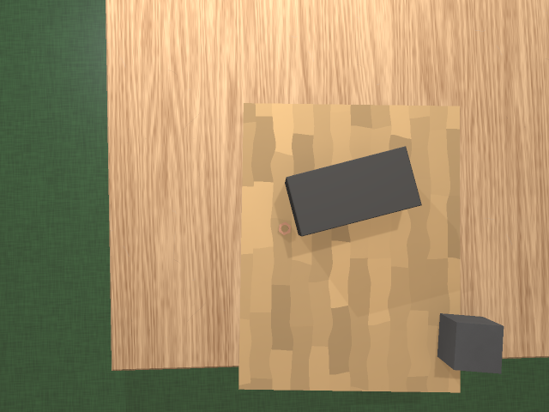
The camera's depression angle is 88°.
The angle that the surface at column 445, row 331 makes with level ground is 90°.
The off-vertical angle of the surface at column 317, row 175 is 90°.
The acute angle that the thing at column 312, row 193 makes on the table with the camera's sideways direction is 15°.
